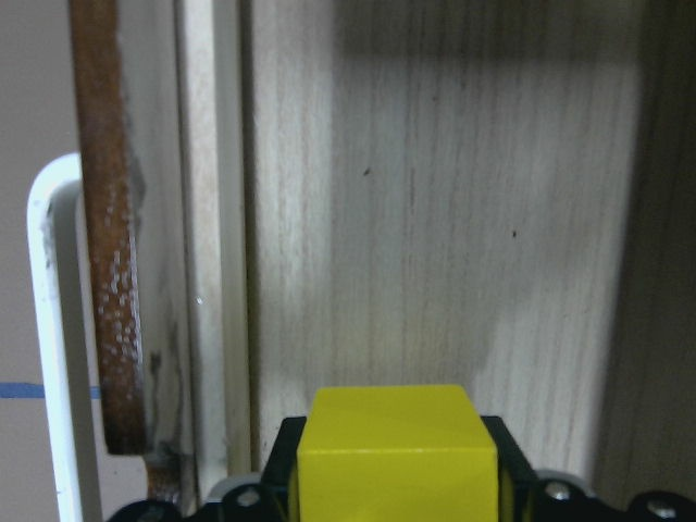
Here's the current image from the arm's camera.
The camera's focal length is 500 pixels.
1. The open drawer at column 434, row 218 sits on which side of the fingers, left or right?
right
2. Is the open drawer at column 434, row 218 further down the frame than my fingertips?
no
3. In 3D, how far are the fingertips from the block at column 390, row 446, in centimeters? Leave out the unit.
3.1
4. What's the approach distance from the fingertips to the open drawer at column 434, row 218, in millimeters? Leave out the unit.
21
